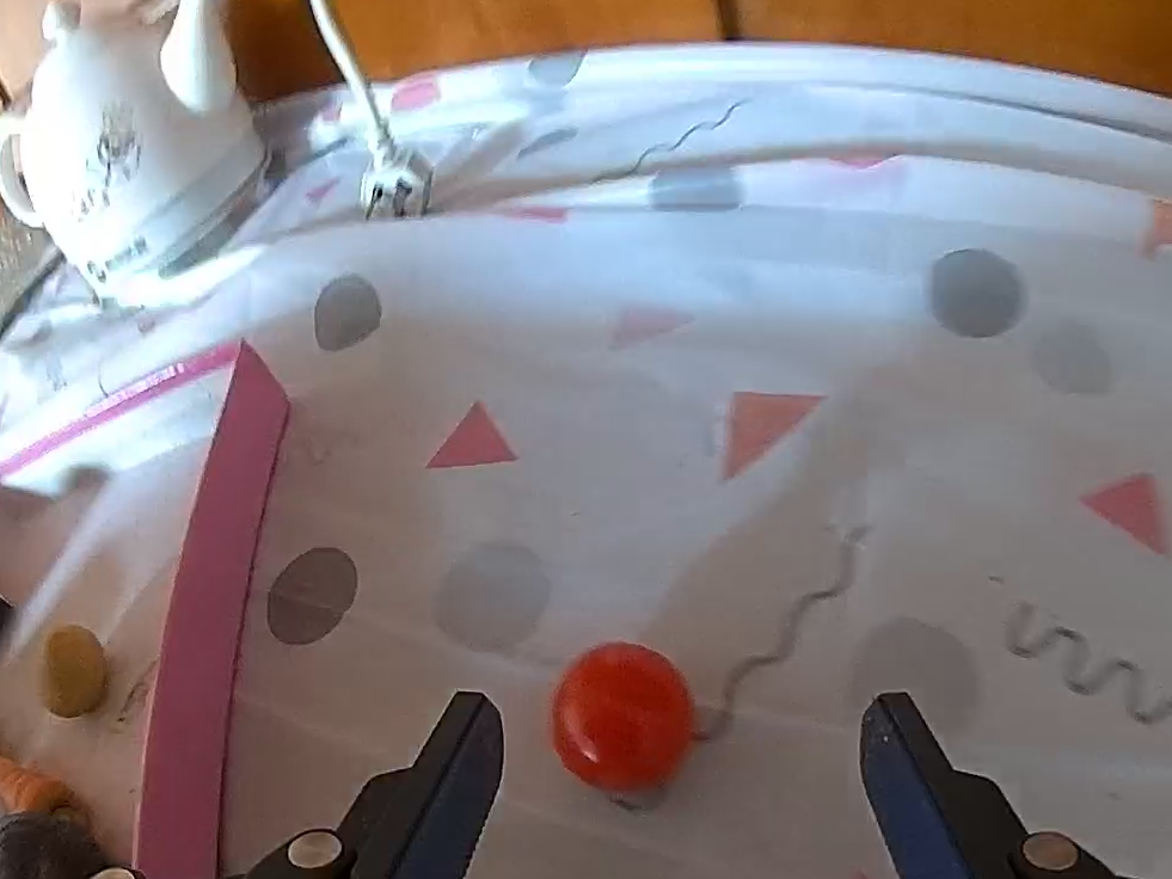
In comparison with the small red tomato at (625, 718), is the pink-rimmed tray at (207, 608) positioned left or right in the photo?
left

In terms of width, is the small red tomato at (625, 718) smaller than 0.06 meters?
yes

